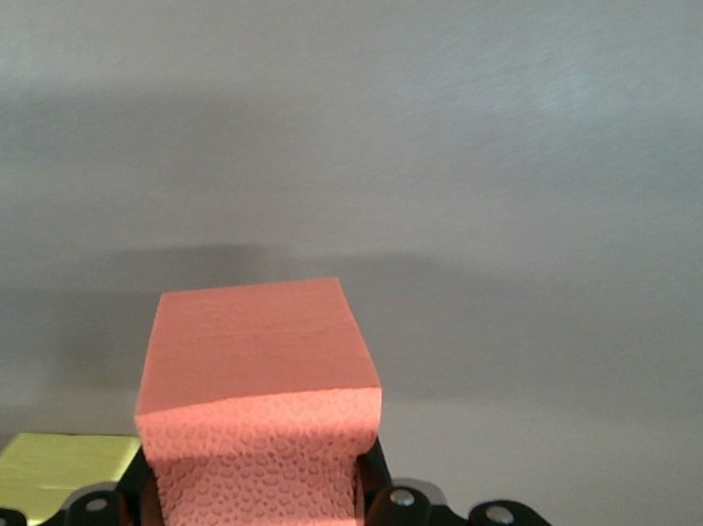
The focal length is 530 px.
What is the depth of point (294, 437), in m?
0.130
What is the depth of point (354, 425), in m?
0.131
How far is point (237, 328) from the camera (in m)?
0.154
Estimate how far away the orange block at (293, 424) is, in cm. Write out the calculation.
Real size ~ 5.8 cm
Edges: (141, 439), (380, 416)
Apparent size = sqrt((380 - 141)**2 + (439 - 416)**2) = 240 px
Distance = focal length * real size / apparent size = 530 * 5.8 / 240 = 12.8 cm
